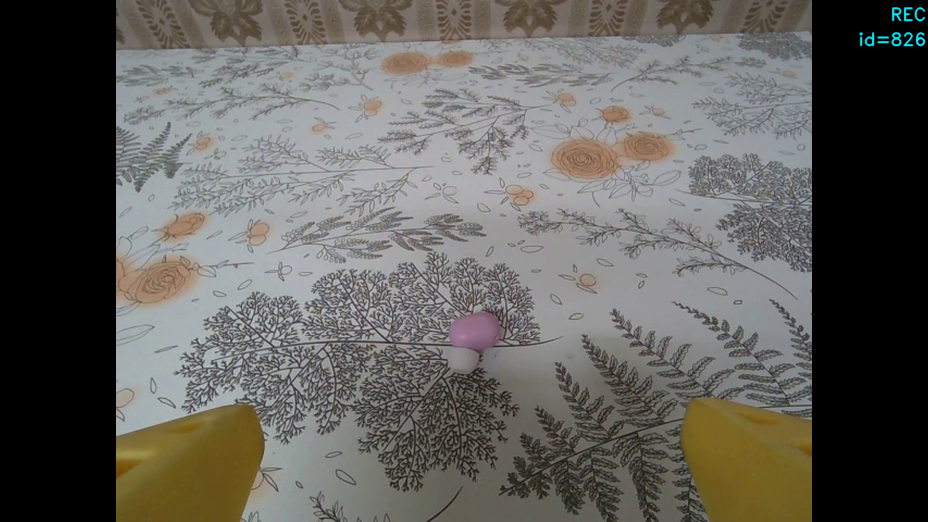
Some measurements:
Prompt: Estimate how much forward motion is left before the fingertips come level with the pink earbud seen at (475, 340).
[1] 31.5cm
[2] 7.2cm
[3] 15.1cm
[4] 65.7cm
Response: 2

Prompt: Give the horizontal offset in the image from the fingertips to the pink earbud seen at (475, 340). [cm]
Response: right 0.3cm

